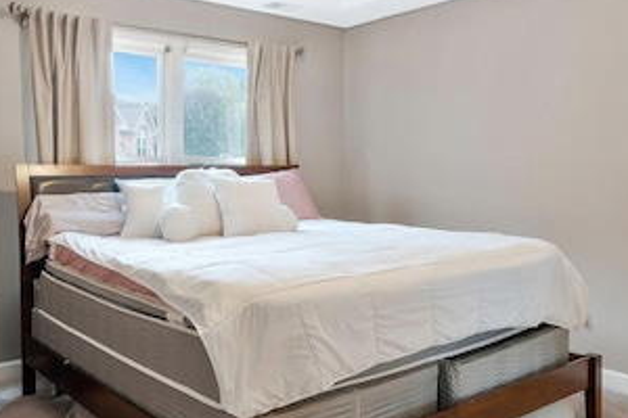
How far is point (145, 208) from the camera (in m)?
3.404
